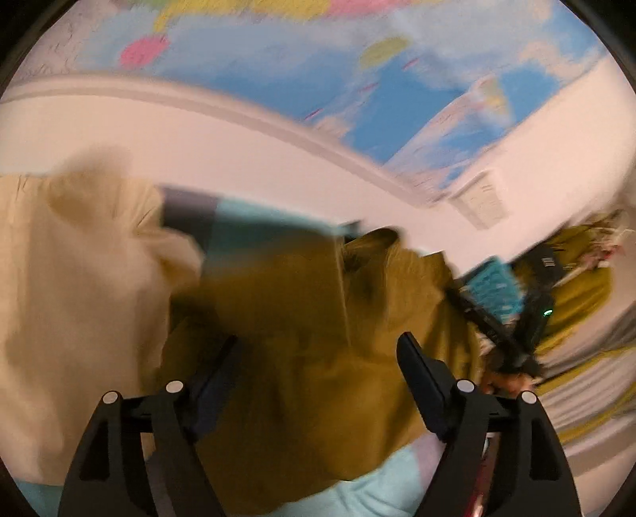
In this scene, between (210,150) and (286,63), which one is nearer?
(286,63)

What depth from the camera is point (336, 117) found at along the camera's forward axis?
19.5 cm

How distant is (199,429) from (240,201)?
24.1 centimetres

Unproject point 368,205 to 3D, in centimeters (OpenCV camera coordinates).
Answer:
(7.0, -9.4, 33.2)

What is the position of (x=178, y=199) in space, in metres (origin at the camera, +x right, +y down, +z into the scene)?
(-0.144, -0.075, 0.214)

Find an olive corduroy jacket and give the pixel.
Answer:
[302,318]

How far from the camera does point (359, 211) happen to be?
340 millimetres

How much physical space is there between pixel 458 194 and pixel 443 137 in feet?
0.484

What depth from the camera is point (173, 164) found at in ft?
0.604

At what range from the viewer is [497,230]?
1.771 feet

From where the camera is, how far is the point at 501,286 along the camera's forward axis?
73.2 cm

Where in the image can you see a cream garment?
[80, 298]

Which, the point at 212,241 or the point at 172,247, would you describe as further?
the point at 212,241

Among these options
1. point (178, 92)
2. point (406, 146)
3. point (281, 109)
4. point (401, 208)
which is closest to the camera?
point (178, 92)

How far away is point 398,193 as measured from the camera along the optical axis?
0.323 m

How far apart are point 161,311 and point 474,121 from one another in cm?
37.5

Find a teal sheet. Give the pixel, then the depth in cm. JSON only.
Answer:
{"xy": [258, 235], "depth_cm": 28.8}

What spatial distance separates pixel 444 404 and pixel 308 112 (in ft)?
0.742

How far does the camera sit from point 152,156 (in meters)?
0.166

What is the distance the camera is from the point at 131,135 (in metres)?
0.138
